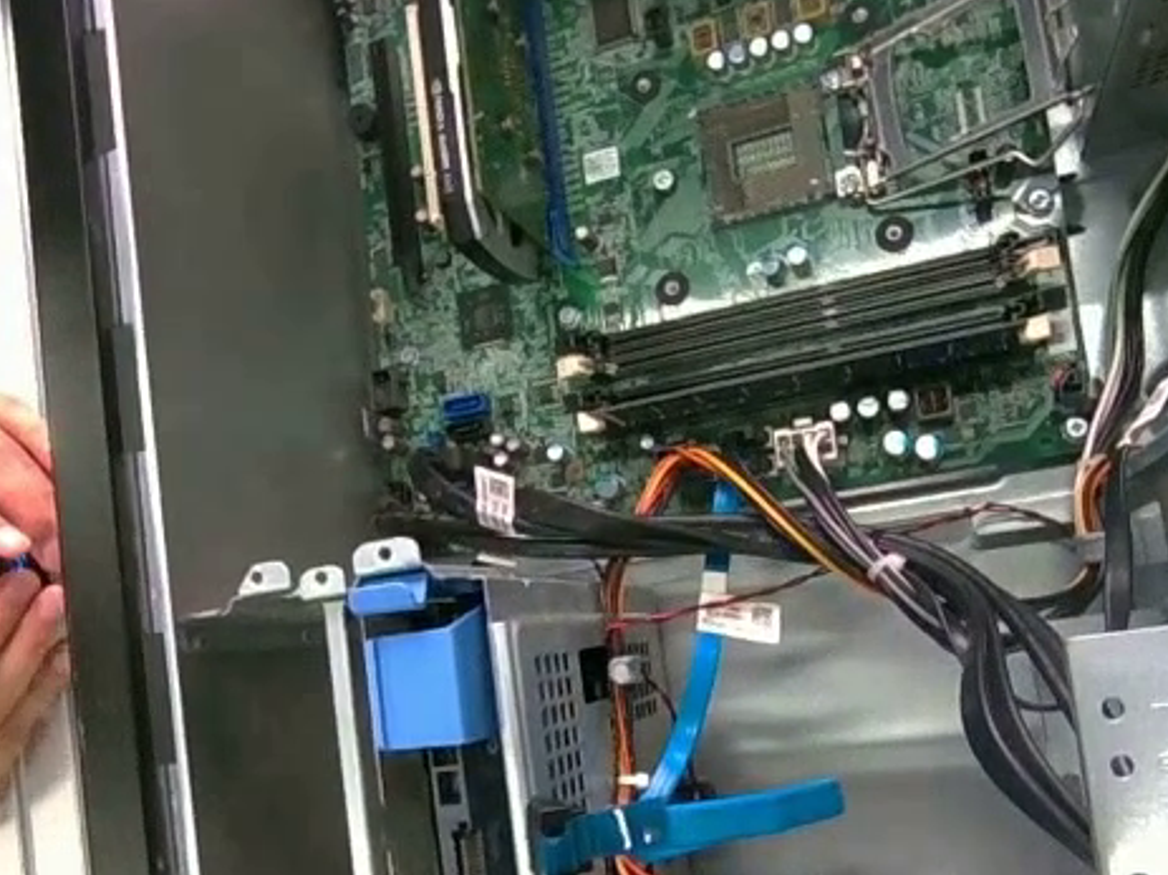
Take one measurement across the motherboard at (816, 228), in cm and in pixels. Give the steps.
Physical size ≈ 24.9 cm
Edges: (370, 240), (1063, 222)
Size in pixels = √((1063 − 370)² + (240 − 222)²) = 693 px
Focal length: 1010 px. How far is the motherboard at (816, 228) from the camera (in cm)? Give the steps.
Depth = focal length × physical size ÷ size in pixels = 1010 × 24.9 ÷ 693 = 36.3 cm
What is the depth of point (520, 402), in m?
0.37
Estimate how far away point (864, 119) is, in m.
0.33
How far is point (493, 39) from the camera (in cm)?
32.7
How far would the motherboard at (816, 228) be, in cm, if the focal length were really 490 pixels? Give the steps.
Depth = focal length × physical size ÷ size in pixels = 490 × 24.9 ÷ 693 = 17.6 cm
